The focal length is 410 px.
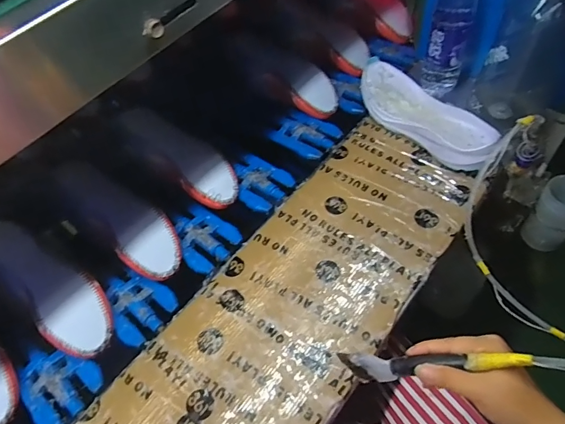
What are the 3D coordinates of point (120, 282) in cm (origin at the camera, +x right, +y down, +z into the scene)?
(-25.3, 11.0, 64.6)

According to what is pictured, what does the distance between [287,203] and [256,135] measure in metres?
0.270

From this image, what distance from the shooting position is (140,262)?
628 millimetres

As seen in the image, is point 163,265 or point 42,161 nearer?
point 163,265

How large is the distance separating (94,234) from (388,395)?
511 mm

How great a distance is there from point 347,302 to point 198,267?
9.43 inches

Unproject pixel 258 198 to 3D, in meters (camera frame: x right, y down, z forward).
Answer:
(-0.042, -0.024, 0.712)

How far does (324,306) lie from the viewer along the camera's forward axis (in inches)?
21.79

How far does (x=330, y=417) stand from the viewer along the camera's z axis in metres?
0.485

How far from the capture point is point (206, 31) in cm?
80.2

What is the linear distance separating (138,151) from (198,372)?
382mm

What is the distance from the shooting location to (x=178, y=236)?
68.1cm

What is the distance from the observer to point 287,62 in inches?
32.64

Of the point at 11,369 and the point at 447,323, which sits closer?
the point at 11,369

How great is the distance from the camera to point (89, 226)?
0.644 metres

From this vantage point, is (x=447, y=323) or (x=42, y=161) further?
(x=447, y=323)

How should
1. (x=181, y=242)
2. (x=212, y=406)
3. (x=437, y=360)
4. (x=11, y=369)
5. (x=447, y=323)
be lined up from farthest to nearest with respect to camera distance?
(x=447, y=323)
(x=181, y=242)
(x=11, y=369)
(x=212, y=406)
(x=437, y=360)

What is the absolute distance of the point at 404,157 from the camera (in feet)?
2.234

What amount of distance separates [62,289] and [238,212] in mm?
442

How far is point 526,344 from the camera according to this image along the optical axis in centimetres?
105.2

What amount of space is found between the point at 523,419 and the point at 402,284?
0.229 m

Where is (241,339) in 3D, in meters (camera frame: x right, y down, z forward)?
(-0.054, 0.165, 0.540)

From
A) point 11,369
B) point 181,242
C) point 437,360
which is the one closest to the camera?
point 437,360
